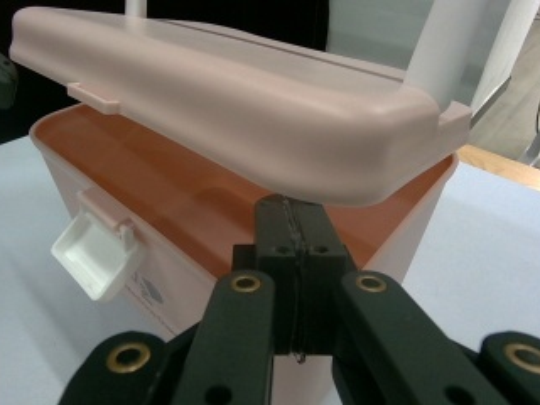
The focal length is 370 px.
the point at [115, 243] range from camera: 17 cm
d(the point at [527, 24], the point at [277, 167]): 235 cm
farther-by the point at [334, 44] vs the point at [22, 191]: 146 cm
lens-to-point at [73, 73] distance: 15 cm
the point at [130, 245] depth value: 16 cm
